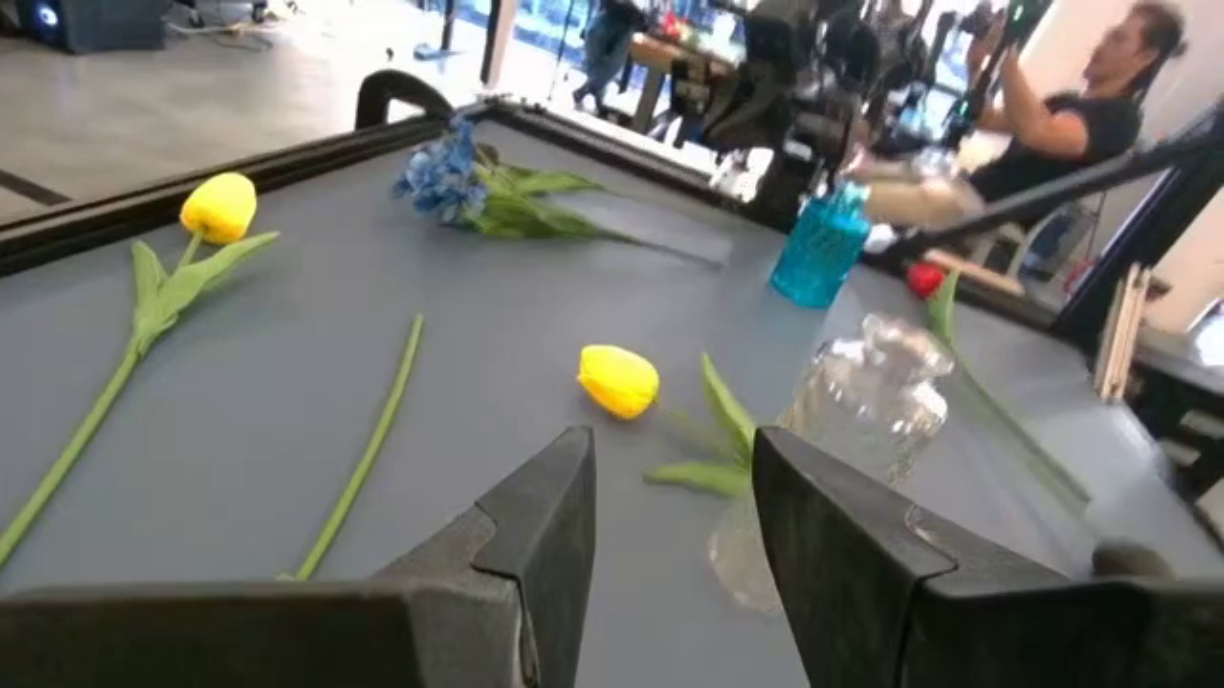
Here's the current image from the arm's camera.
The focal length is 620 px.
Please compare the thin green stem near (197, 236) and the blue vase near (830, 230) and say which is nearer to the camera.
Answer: The thin green stem.
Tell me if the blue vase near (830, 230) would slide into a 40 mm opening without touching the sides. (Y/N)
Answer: N.
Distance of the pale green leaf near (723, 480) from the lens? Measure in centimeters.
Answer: 33.3 cm.
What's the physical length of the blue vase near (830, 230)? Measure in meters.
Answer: 0.116 m.
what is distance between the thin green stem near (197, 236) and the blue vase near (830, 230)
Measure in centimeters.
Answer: 46.6 cm.
